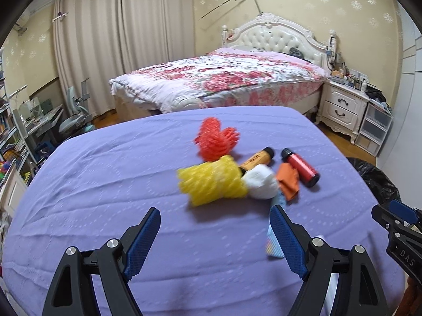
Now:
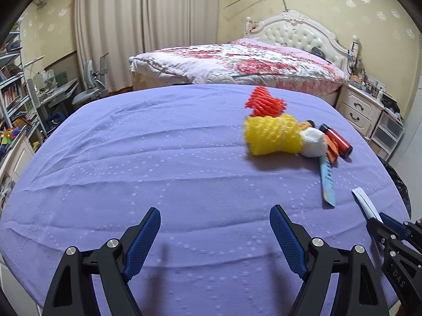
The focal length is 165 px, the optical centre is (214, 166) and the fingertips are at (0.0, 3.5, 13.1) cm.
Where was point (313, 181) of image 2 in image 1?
[260, 229]
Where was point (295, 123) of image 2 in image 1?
[232, 169]
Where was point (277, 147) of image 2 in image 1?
[216, 196]
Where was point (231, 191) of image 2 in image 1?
[167, 247]
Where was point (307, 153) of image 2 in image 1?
[256, 196]
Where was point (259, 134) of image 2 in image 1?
[191, 188]
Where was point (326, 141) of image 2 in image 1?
[277, 179]
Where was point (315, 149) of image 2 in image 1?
[263, 193]
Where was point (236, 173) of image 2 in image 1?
[173, 228]
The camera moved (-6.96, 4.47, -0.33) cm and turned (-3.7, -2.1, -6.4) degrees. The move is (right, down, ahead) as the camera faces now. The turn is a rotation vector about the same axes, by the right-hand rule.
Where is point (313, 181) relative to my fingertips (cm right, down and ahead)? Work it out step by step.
In image 1: (260, 229)
Lens distortion: too large to triangulate
Depth ≈ 17.1 cm
Right of the camera ≈ 11.9 cm
Down from the camera ≈ 1.8 cm
Offset = (right, down, depth) - fingertips = (11.9, 1.8, 17.1) - (0.0, 3.5, 13.1) = (11.9, -1.7, 4.0) cm
If I closed now, would that point be between the fingertips? no
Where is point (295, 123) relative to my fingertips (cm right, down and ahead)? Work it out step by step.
In image 1: (232, 169)
Lens distortion: too large to triangulate
Depth ≈ 17.3 cm
Right of the camera ≈ 9.5 cm
Down from the camera ≈ -5.1 cm
Offset = (right, down, depth) - fingertips = (9.5, -5.1, 17.3) - (0.0, 3.5, 13.1) = (9.5, -8.6, 4.2) cm
If I closed now, would that point be between the fingertips? no
